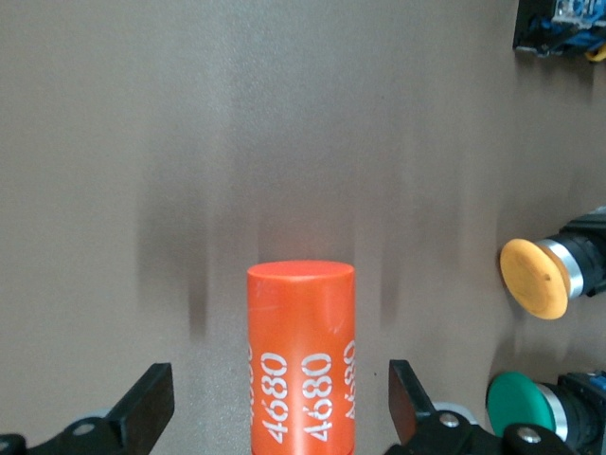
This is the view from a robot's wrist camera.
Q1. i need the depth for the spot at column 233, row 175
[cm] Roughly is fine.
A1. 17 cm, roughly.

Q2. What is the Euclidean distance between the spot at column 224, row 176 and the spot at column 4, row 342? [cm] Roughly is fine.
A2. Roughly 13 cm in a straight line.

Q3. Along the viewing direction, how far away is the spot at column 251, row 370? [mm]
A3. Maybe 147 mm.

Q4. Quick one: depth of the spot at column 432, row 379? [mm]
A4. Its depth is about 186 mm.

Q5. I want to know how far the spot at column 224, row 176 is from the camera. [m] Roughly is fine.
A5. 0.17 m, roughly.

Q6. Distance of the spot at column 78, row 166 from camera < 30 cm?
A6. Yep

